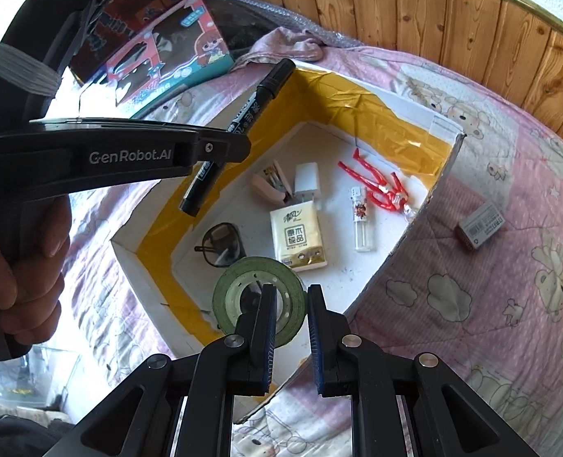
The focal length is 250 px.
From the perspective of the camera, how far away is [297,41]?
0.442 m

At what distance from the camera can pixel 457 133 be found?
0.585 ft

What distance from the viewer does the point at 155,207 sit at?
0.261m

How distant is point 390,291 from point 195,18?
25.86 inches

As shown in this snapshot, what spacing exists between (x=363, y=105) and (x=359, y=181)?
0.100m

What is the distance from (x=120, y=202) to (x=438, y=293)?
547mm

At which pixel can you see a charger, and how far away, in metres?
[307, 179], 0.309 metres

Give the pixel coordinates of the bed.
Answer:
(497, 324)

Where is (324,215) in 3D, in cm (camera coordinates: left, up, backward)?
(-5.3, 1.6, -30.8)

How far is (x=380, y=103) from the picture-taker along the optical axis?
23.0cm

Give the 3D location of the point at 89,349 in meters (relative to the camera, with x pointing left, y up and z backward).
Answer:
(0.357, -0.225, -0.326)

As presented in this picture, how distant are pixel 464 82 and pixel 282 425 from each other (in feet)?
1.976

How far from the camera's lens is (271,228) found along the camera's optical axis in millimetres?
319

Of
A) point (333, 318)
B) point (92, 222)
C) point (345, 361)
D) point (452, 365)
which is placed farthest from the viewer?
point (92, 222)

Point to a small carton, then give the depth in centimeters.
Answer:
[481, 226], 23.1 centimeters

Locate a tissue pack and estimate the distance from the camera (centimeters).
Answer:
(298, 238), 27.7 centimeters

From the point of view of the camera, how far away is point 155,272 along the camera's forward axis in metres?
0.273

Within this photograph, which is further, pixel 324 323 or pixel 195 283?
pixel 195 283

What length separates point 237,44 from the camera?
0.509m

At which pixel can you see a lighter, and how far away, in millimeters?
(361, 222), 286 millimeters

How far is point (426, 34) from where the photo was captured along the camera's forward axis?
29.8 centimetres

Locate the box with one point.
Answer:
(411, 218)

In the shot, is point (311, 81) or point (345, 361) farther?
point (311, 81)
